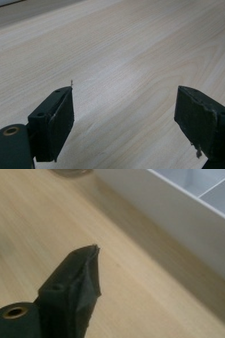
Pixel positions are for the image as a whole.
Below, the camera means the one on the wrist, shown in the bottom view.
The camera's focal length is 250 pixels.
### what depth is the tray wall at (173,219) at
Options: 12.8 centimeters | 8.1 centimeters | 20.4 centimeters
20.4 centimeters

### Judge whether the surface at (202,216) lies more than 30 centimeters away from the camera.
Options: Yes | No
No

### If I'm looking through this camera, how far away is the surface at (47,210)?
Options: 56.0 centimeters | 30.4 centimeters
30.4 centimeters

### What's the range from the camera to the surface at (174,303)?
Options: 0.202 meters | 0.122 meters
0.202 meters

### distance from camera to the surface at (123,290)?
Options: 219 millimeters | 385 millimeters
219 millimeters

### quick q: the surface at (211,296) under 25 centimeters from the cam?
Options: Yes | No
Yes

